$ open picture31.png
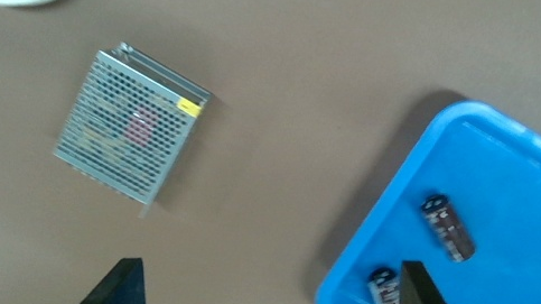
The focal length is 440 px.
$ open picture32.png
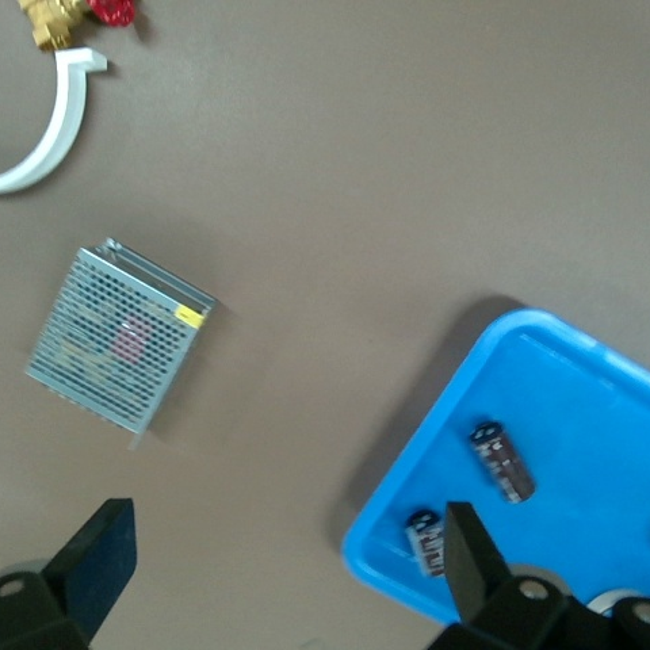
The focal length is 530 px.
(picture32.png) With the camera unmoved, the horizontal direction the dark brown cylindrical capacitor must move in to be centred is left.
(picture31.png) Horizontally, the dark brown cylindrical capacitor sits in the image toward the right.
